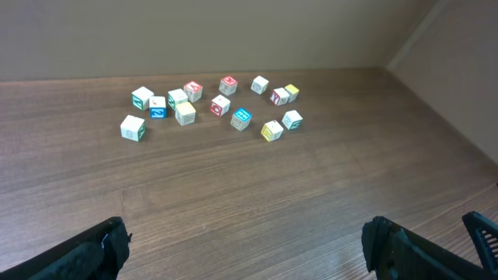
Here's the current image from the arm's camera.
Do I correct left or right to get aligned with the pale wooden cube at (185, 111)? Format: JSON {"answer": "left"}
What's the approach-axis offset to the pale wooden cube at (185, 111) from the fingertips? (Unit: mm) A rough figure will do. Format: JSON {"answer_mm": 396}
